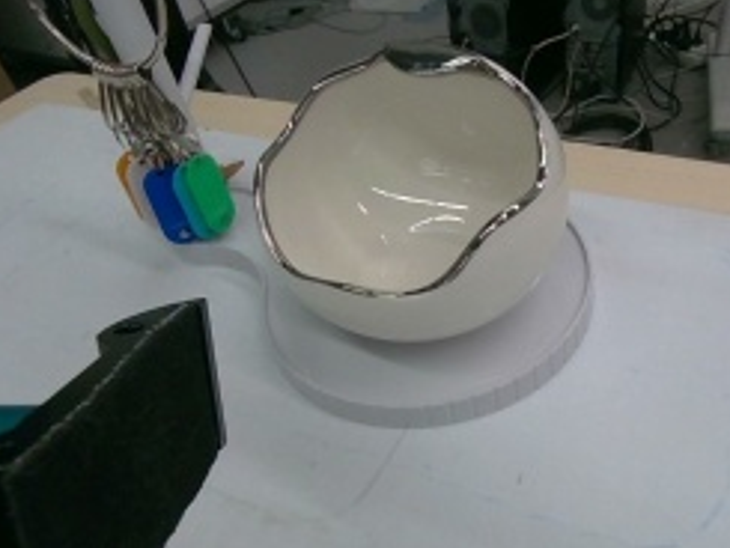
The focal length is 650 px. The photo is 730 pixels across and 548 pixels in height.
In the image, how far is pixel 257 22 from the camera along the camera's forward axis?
247.1 centimetres

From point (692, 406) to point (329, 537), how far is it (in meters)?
0.158

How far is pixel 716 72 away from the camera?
5.010ft

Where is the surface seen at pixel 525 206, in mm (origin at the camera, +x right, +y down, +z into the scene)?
(59, -24, 230)

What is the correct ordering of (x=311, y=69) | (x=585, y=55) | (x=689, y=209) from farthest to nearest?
(x=311, y=69) > (x=585, y=55) > (x=689, y=209)

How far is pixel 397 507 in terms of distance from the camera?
0.253 meters

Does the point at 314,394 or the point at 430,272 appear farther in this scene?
the point at 430,272

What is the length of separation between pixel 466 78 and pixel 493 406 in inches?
5.55

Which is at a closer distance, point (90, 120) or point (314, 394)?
point (314, 394)

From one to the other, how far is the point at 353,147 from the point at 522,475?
0.171 meters

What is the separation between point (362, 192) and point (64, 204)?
255 mm

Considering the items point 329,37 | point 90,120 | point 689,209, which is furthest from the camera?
point 329,37

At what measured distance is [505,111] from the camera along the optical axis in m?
0.272

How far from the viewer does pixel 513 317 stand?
0.295 meters

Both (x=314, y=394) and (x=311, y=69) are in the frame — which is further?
(x=311, y=69)

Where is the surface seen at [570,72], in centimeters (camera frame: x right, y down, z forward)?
(52.8, -51.8, 162.2)

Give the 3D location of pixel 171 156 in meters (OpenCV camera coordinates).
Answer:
(-0.099, -0.061, 0.355)

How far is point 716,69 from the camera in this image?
1534 mm

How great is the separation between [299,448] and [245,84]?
197.1 centimetres

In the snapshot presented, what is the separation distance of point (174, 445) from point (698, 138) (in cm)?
164.1

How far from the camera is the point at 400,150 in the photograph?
32.3 centimetres

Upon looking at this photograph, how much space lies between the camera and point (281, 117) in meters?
0.553

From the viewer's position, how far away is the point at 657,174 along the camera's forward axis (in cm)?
40.1
